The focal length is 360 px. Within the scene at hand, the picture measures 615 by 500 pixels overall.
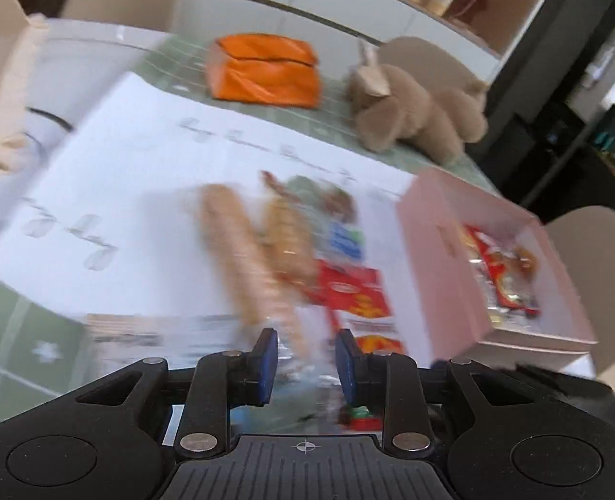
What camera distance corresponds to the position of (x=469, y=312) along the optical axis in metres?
0.25

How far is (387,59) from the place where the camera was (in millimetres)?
914

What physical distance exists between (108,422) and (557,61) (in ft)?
11.58

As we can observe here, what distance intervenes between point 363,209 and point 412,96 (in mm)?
216

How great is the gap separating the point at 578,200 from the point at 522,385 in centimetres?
232.2

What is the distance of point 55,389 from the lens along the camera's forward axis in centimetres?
15.2

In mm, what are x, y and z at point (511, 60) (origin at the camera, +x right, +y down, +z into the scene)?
(1707, -1579, 2368)

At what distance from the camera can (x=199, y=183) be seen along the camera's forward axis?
300mm

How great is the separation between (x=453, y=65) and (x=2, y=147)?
100.0 cm

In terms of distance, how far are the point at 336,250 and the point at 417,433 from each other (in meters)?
0.25

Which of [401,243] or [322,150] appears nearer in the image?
[401,243]

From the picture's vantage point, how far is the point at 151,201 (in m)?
0.27

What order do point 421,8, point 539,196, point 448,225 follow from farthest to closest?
point 539,196 > point 421,8 > point 448,225

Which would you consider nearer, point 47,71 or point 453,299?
point 453,299

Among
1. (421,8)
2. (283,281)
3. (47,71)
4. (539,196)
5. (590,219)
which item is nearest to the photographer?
(283,281)

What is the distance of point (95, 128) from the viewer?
271 mm

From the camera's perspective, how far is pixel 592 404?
15.5cm

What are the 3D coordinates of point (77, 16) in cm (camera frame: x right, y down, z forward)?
(-68.1, -69.7, 74.3)

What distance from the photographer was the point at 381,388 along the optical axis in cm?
9.3

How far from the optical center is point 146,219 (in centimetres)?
25.2

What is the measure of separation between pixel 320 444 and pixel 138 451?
1.33 inches

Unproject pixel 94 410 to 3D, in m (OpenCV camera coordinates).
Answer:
(-0.046, 0.035, 0.062)

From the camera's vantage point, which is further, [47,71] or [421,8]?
[421,8]
